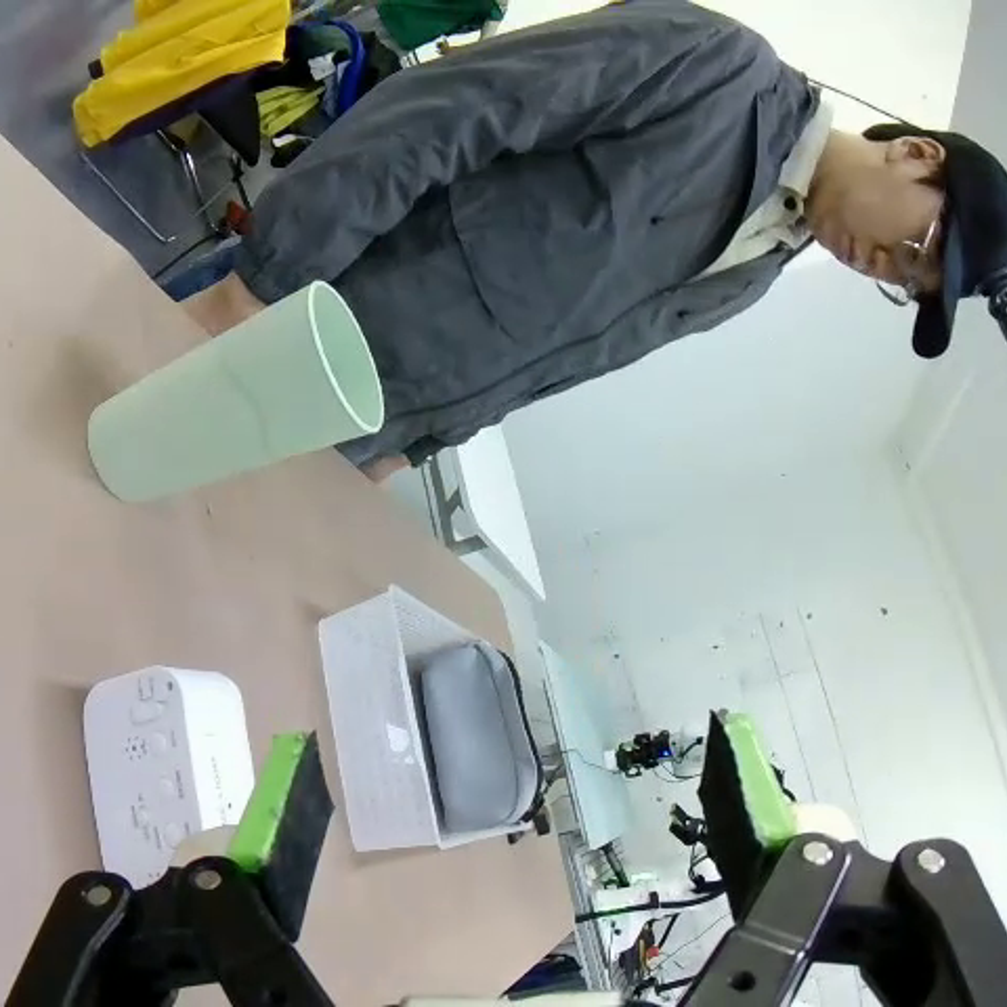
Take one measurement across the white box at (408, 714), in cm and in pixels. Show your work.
Actual size ≈ 20.2 cm
Edges: (379, 596), (442, 846)
Apparent size = √((442 − 379)² + (846 − 596)²) = 258 px
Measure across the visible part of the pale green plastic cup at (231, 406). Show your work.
Actual size ≈ 7.4 cm
Edges: (210, 342), (252, 469)
Apparent size = √((252 − 210)² + (469 − 342)²) = 134 px
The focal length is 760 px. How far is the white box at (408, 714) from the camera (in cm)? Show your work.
Depth = focal length × actual size ÷ apparent size = 760 × 20.2 ÷ 258 = 59.5 cm
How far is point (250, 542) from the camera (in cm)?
56.5
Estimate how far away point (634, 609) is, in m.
3.816
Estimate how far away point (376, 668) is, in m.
0.588
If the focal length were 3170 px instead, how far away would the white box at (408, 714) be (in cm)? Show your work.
Depth = focal length × actual size ÷ apparent size = 3170 × 20.2 ÷ 258 = 248.2 cm
